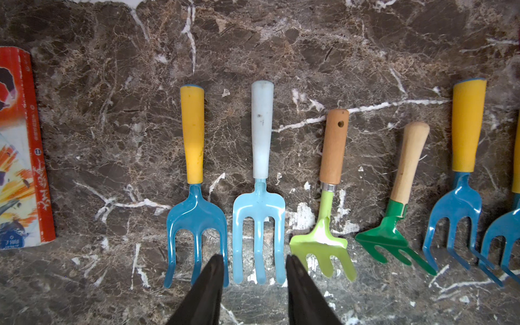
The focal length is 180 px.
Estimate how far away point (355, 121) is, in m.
0.227
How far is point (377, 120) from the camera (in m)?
0.228
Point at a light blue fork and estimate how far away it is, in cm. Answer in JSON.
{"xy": [259, 204], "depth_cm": 21.6}
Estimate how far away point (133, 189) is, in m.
0.219
